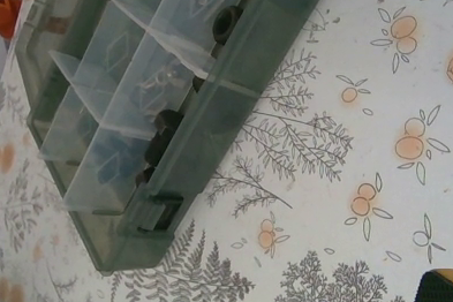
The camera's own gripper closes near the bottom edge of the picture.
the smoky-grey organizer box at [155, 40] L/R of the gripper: left
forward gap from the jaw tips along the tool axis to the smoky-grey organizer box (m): 0.22
